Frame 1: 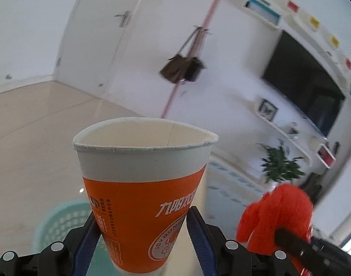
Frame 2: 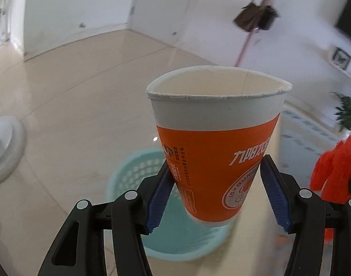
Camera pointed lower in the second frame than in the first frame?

yes

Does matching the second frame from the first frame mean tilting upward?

no

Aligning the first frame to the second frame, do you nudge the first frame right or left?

right

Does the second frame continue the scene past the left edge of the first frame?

yes

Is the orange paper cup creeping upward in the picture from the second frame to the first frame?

no

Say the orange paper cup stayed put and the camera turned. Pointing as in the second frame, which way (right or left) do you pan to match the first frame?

right

